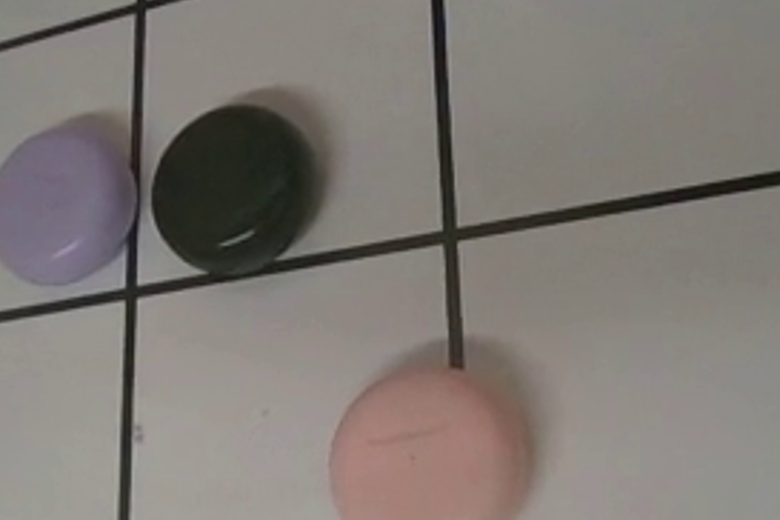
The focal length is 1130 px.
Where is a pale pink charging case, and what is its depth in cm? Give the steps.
Pixel: (430, 450)
Edge pixels: (330, 465), (527, 465)
Size in pixels = 527 - 330 = 197 px
Real size ~ 4.8 cm
Depth = focal length * real size / size in pixels = 1130 * 4.8 / 197 = 27.5 cm
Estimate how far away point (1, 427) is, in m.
0.346
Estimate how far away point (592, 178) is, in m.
0.294
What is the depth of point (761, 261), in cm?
27.3
